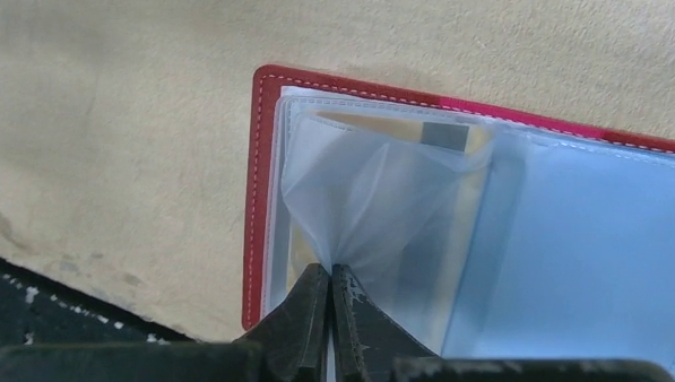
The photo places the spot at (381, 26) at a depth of 0.140 meters.
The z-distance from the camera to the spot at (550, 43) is 0.127 meters.
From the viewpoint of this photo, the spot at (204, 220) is 0.187 meters away.
